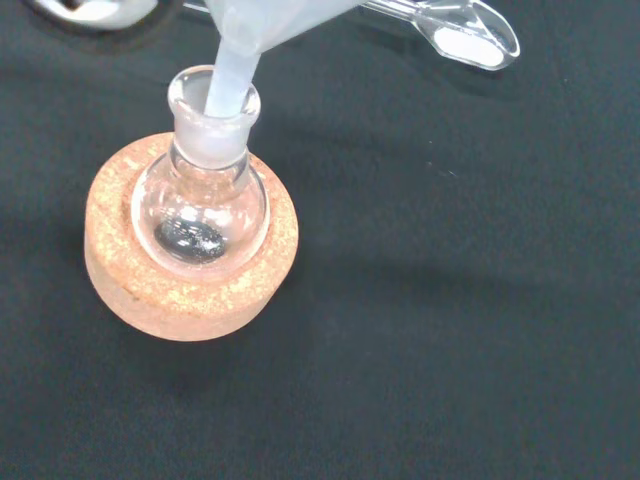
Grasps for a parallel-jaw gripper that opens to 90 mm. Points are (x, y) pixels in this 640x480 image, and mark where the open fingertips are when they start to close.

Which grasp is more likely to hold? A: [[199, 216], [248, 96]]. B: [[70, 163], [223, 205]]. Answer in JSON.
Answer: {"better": "A", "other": "slips"}

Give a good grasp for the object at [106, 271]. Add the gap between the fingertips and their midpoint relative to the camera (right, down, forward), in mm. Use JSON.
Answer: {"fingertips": [[129, 131], [270, 164]], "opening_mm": 44, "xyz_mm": [-37, -29, 190]}

